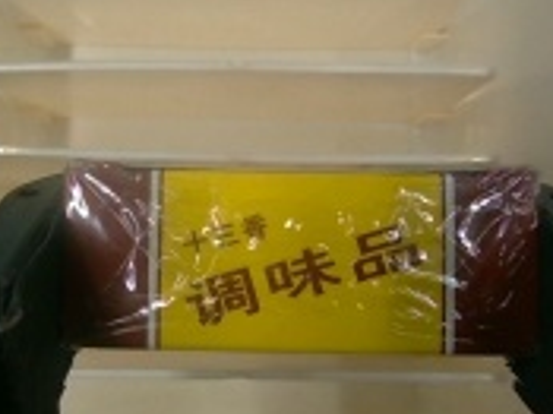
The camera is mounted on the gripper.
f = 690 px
depth order the wrapped box located at (x=301, y=257) vs pixel (x=519, y=96) - farther = Pixel (x=519, y=96).
range offset pixel (x=159, y=156) behind pixel (x=428, y=289) = 13.9 centimeters.
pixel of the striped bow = Not in the image.
measured depth of pixel (x=7, y=80) = 18.1 centimeters.
